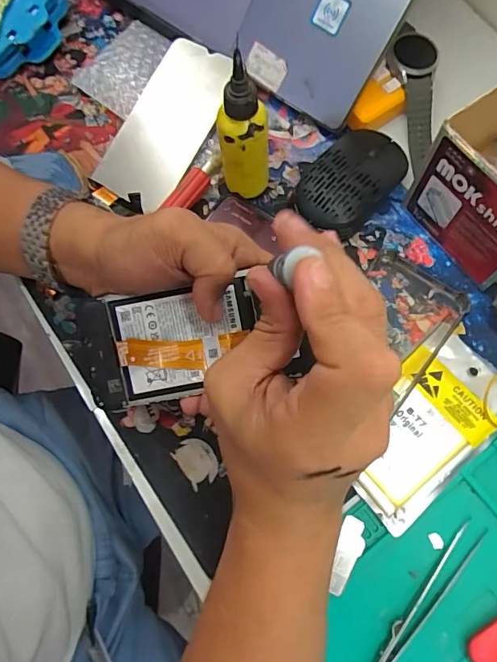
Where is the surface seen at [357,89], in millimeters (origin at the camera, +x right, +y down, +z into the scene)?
(86, -189, 353)

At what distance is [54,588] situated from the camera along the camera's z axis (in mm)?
374

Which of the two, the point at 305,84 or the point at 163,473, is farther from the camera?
the point at 305,84

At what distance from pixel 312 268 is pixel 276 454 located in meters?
0.07

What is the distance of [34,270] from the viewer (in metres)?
0.31

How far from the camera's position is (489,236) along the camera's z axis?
303 millimetres

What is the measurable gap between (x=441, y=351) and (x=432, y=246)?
0.295 ft

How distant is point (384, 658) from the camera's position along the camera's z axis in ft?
0.89

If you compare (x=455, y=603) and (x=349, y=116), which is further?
(x=349, y=116)

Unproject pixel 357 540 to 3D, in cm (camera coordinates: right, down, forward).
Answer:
(7.4, 14.1, 29.8)

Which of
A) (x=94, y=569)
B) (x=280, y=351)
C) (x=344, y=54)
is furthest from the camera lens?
(x=94, y=569)

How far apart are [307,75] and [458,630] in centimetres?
42.0

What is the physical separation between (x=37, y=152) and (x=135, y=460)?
28.0 centimetres

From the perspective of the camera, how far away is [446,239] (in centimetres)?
34.2

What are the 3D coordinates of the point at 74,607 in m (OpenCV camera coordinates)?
(-0.152, 0.242, 0.396)

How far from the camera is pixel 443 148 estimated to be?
0.953ft

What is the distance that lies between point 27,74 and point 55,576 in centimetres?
44.6

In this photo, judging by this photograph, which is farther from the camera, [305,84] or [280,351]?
[305,84]

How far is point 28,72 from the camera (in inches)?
16.80

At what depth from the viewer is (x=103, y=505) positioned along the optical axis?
497mm

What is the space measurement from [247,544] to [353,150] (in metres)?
0.29

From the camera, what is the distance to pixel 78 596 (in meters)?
0.41

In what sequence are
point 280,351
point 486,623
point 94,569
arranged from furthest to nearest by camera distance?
point 94,569
point 486,623
point 280,351
